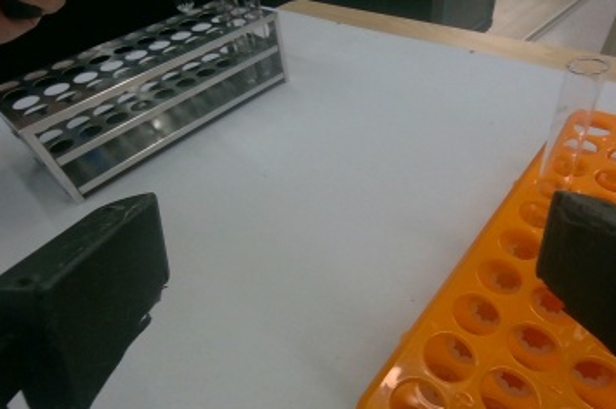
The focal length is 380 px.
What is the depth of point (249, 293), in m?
0.228
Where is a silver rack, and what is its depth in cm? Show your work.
Pixel: (111, 111)
Endpoints: (29, 147), (279, 47)
Apparent span = sqrt((279 - 29)^2 + (147 - 47)^2) = 269 px
Actual span ≈ 23.8 cm
Depth = focal length * actual span / apparent span = 380 * 23.8 / 269 = 33.6 cm
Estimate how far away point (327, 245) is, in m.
0.249
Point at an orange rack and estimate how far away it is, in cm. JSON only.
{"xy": [497, 357], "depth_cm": 13.9}
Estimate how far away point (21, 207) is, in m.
0.314
